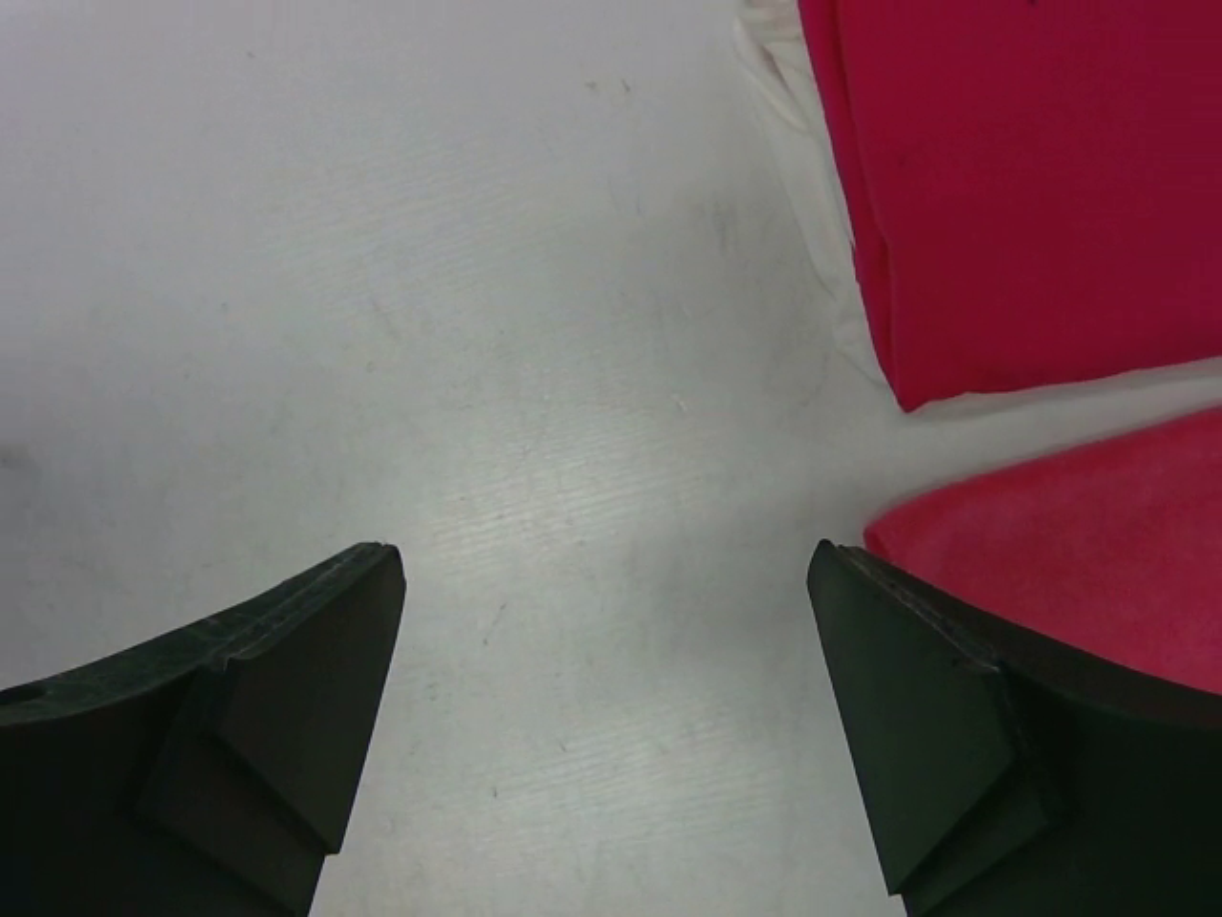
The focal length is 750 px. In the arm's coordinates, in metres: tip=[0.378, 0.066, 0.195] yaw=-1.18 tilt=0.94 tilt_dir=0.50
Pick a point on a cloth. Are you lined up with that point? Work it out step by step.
Cloth: pixel (1089, 545)
Where the gripper would land if lowered vertically: (661, 527)
Error right in the image ≈ 0.177 m
Error up in the image ≈ -0.007 m
Image right, in the arm's axes = (cos(yaw), sin(yaw)) = (cos(-1.18), sin(-1.18)) = (0.381, -0.925)
Image up, in the arm's axes = (-sin(yaw), cos(yaw)) = (0.925, 0.381)
Move = error right * image right + error up * image up = 0.177 * (0.381, -0.925) + (-0.007) * (0.925, 0.381) = (0.061, -0.166) m
Target = tip + move = (0.378, 0.066) + (0.061, -0.166) = (0.439, -0.100) m
Distance to move = sqrt(0.061^2 + (-0.166)^2) = 0.177 m
Lined up (within 0.02 m)? 0.177 >= 0.02, so no
